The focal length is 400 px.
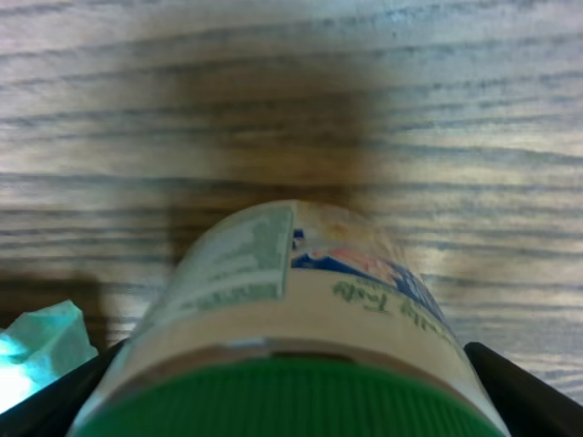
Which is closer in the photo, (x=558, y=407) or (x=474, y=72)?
(x=558, y=407)

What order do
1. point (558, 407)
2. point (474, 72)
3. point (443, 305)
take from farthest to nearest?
point (443, 305), point (474, 72), point (558, 407)

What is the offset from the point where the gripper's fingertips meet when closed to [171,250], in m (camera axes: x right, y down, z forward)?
(-0.035, -0.026, 0.012)

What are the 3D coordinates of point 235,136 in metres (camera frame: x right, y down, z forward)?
(-0.014, -0.020, 0.096)

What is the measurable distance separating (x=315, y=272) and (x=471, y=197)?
0.176ft

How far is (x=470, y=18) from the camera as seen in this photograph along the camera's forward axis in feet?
0.282

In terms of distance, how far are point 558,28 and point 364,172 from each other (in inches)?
2.12

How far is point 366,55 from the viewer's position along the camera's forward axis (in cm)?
8.9

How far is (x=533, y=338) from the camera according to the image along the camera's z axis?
4.43 inches

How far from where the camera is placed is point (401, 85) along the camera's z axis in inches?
3.58

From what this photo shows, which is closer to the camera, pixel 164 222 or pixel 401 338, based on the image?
pixel 401 338

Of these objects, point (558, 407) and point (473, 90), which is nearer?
point (558, 407)

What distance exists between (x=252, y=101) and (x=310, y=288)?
50 mm

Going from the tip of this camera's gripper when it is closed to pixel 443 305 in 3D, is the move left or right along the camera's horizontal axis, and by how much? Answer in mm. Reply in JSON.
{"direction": "right", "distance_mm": 40}

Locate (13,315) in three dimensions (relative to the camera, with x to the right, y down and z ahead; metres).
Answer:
(-0.080, 0.028, 0.115)

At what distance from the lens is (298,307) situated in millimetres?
62

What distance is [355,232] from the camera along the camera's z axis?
0.298ft

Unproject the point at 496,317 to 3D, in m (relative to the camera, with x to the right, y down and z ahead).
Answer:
(0.059, 0.029, 0.111)

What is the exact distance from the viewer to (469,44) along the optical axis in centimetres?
8.8

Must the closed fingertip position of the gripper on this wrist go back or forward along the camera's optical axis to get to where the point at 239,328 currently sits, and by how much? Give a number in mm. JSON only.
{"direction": "back", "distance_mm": 36}

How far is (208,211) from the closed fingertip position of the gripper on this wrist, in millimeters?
45

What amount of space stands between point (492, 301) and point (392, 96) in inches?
2.53

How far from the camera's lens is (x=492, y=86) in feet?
0.297

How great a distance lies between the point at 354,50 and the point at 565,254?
0.078m

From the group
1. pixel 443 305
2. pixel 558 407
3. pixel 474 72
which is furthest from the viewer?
pixel 443 305

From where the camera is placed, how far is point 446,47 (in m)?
0.088

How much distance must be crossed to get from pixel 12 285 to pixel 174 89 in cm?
7.3
